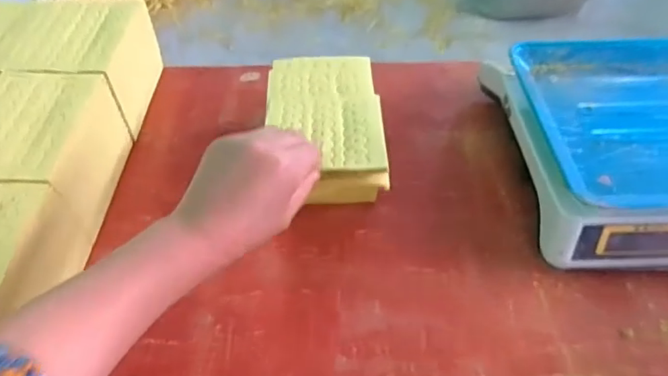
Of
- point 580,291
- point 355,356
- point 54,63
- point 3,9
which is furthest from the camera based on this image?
point 3,9

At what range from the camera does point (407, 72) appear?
0.762 metres

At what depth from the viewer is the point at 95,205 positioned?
0.566 m

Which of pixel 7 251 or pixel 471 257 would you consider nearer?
pixel 7 251

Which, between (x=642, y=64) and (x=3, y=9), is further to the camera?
(x=3, y=9)

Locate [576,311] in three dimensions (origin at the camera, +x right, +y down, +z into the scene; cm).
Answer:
(22.9, 11.8, 51.8)

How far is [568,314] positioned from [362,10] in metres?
2.128

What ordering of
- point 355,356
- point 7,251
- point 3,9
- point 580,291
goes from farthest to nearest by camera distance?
1. point 3,9
2. point 580,291
3. point 355,356
4. point 7,251

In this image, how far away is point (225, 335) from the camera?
0.495 metres

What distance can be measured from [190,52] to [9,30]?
1.579 m

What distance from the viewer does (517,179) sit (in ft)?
2.048

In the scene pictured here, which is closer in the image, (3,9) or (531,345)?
(531,345)

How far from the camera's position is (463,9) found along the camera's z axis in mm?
2407

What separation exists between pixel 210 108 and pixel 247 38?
65.46 inches

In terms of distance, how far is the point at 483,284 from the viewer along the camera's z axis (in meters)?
0.533

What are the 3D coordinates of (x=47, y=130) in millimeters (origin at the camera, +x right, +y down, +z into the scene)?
(-289, -58, 517)

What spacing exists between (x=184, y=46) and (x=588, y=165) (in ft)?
6.413

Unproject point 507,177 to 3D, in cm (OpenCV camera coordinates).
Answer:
(19.9, -1.1, 62.8)

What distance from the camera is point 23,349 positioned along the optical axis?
0.269 metres

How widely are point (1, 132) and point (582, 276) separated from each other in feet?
1.969

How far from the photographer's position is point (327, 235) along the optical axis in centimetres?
57.1

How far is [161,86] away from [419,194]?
0.393 metres

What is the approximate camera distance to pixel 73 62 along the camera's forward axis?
59.0 centimetres
